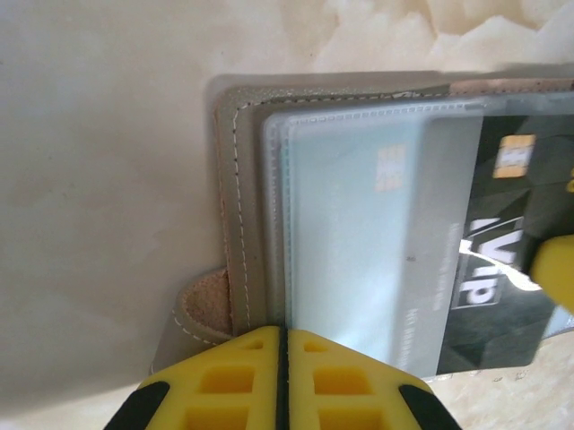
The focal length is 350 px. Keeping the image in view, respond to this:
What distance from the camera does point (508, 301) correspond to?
0.367 feet

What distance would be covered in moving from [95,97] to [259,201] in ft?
0.12

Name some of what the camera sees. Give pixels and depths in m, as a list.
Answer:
- pale chip card (359, 242): 0.086 m

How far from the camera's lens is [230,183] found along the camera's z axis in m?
0.08

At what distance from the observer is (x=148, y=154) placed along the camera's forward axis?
0.231 ft

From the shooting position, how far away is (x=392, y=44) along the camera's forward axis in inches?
3.17

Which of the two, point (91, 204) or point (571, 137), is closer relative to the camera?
point (91, 204)

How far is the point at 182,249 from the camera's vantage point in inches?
3.17

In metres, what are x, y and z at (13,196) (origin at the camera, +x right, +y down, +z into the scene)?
(-0.050, -0.004, 0.065)

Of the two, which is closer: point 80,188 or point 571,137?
point 80,188

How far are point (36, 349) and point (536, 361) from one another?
0.20 meters

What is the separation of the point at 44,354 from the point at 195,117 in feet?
0.20

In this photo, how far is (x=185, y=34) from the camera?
2.57 inches

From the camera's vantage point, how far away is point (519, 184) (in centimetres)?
9.4

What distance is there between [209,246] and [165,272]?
12mm

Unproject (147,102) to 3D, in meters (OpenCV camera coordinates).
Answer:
(-0.026, -0.022, 0.067)

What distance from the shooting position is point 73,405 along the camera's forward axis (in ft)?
0.28
